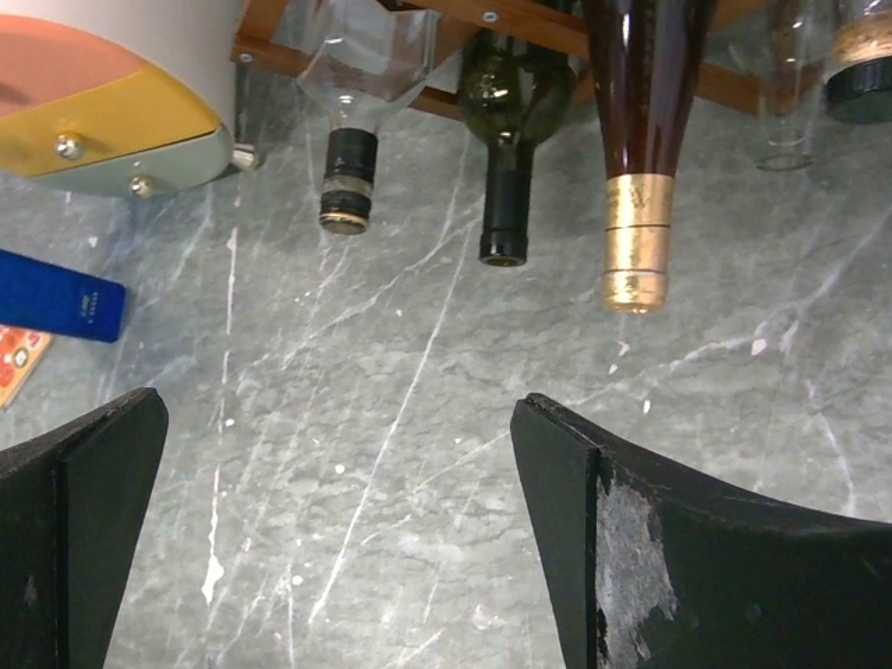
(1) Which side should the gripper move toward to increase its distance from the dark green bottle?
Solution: Left.
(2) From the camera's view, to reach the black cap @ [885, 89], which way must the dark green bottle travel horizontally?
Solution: Right.
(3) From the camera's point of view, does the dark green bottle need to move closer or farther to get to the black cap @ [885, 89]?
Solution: Closer.
